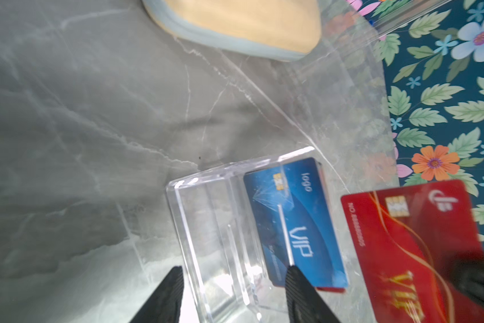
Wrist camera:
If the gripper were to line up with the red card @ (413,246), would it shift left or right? right
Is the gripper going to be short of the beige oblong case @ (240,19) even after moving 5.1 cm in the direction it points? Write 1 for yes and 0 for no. 1
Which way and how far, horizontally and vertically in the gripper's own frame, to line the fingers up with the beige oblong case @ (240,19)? right: 0.4 cm / up: 11.6 cm
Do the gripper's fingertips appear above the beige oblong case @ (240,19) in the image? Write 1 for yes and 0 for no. 0
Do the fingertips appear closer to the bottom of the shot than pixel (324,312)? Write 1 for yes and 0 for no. 0
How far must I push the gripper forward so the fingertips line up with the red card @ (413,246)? about 1.1 cm
